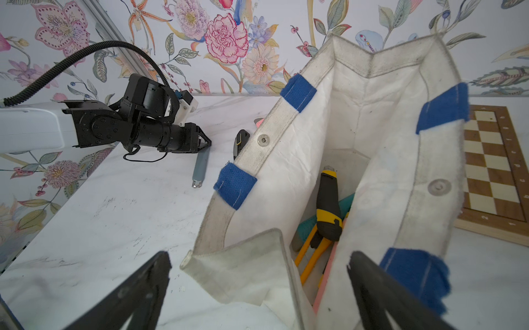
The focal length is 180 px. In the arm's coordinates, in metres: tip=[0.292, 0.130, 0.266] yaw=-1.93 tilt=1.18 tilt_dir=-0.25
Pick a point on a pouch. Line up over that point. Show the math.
Pouch: at (286, 159)
Going straight down, the gripper lands at: (300, 305)
Gap right in the image ≈ 0.014 m (as if seen from straight overhead; perspective puts the point's pixel left of the landing spot)
Gap up in the image ≈ 0.123 m
Image right, in the arm's axes = (cos(yaw), sin(yaw)) = (cos(-1.93), sin(-1.93)) = (-0.352, -0.936)
Image up, in the arm's axes = (-sin(yaw), cos(yaw)) = (0.936, -0.352)
Move = gap right × image right + gap up × image up = 0.014 × (-0.352, -0.936) + 0.123 × (0.936, -0.352) = (0.110, -0.056) m
Target = tip + move = (0.292, 0.130) + (0.110, -0.056) = (0.402, 0.074) m
Distance to move = √(0.110² + (-0.056)²) = 0.123 m
Lined up before moving (within 0.02 m)? 0.123 ≥ 0.02, so no
